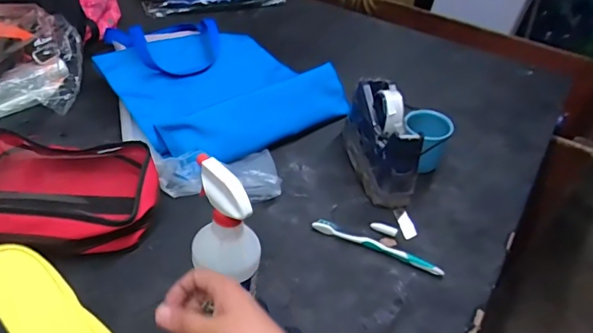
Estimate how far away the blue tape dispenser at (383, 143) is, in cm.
73.6
